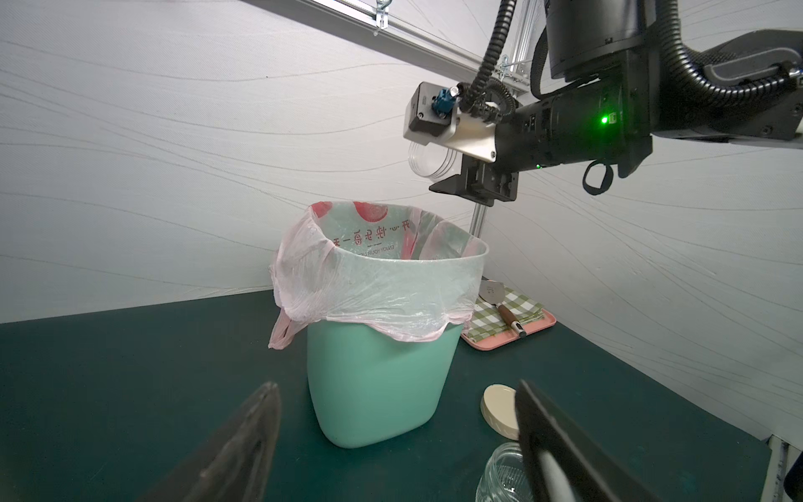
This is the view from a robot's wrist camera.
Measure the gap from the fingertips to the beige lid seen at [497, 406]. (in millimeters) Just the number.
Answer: 422
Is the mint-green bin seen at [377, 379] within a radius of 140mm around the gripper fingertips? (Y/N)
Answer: N.
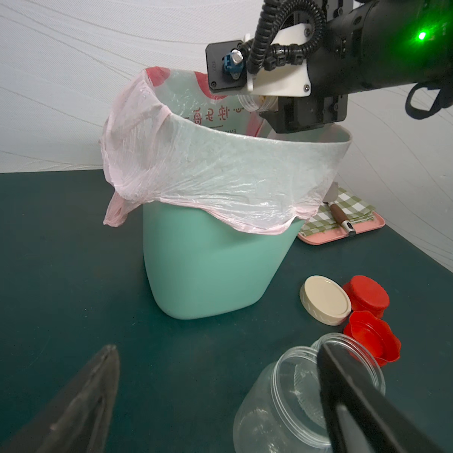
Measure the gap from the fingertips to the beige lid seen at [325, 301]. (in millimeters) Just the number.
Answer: 369
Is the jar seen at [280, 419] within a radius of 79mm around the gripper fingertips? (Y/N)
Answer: N.
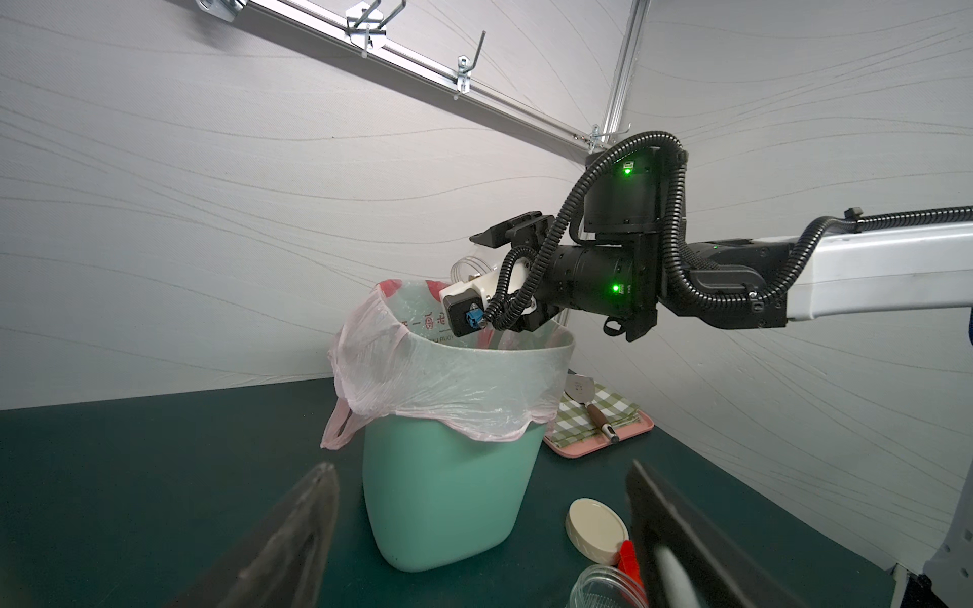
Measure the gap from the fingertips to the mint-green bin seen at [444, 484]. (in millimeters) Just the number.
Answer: 270
